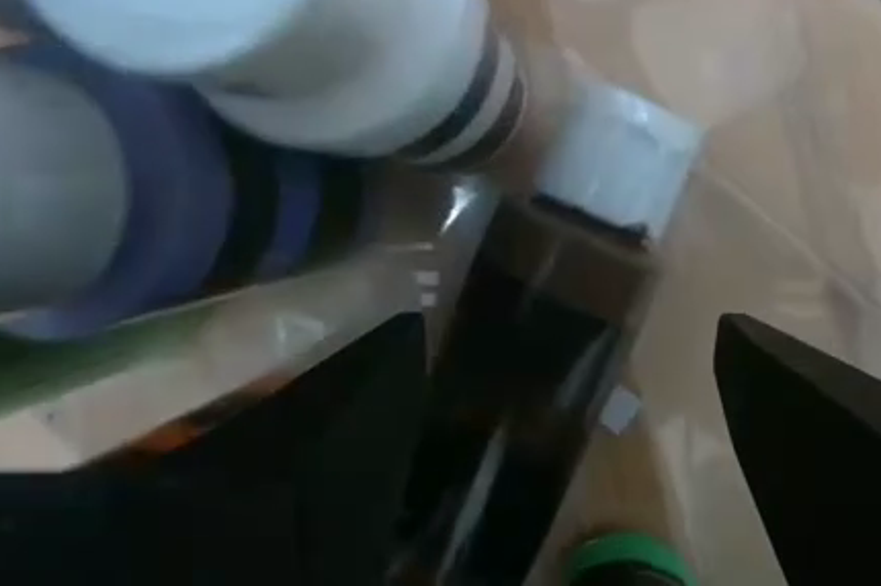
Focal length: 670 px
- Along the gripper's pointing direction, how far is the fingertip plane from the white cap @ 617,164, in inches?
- 1.2 in more.
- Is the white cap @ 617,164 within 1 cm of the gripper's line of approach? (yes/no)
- no
